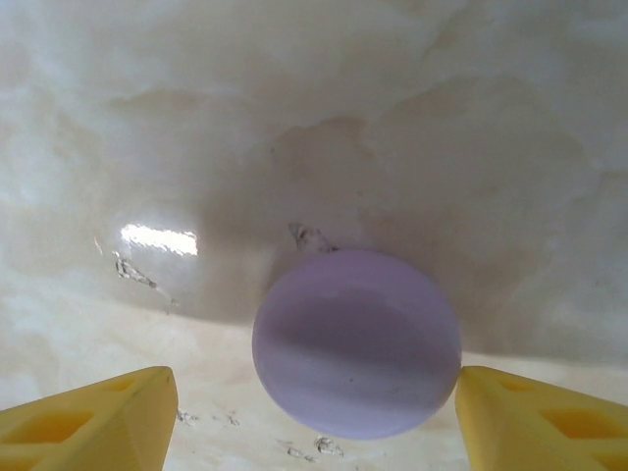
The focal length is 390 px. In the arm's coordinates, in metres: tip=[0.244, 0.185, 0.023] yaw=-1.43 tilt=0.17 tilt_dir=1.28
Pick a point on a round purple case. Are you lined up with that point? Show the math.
Round purple case: pixel (356, 343)
Where the gripper would land: (316, 385)
Offset right in the image ~ 0.009 m
Offset up in the image ~ 0.016 m
Image right, in the arm's axes = (cos(yaw), sin(yaw)) = (cos(-1.43), sin(-1.43)) = (0.140, -0.990)
Image up, in the arm's axes = (-sin(yaw), cos(yaw)) = (0.990, 0.140)
Move = offset right * image right + offset up * image up = 0.009 * (0.140, -0.990) + 0.016 * (0.990, 0.140) = (0.017, -0.007) m
New position = tip + move = (0.244, 0.185) + (0.017, -0.007) = (0.261, 0.178) m
Length of the move = sqrt(0.017**2 + (-0.007)**2) = 0.018 m
Lined up (within 0.02 m)? 0.018 < 0.02, so yes
